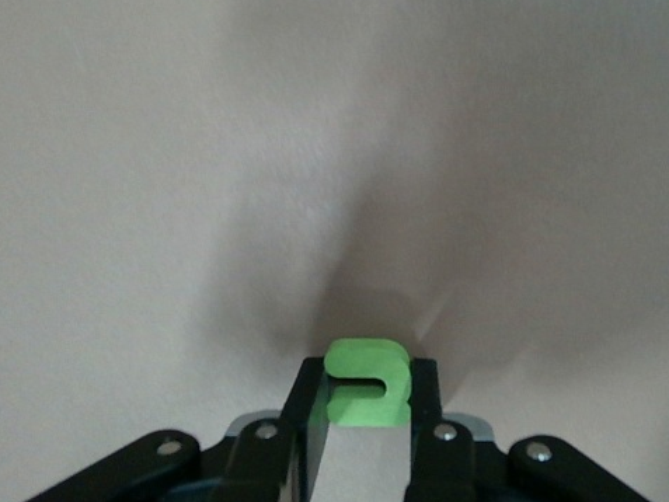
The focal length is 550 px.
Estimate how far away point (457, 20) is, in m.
0.144
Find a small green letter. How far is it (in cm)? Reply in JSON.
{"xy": [356, 359], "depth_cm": 14.9}
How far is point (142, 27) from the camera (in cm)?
14.7
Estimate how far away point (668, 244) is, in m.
0.150
